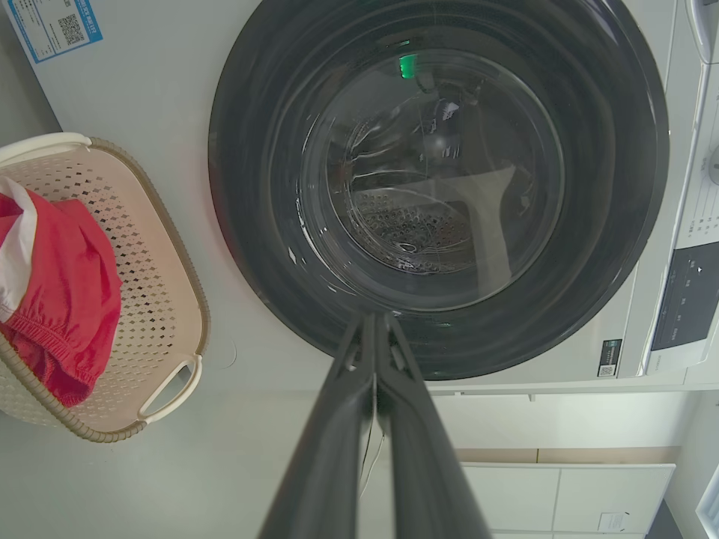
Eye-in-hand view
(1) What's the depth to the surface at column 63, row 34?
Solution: roughly 0.408 metres
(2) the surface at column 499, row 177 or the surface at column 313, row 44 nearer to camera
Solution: the surface at column 313, row 44
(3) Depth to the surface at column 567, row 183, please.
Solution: roughly 0.382 metres
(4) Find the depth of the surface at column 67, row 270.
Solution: roughly 0.357 metres
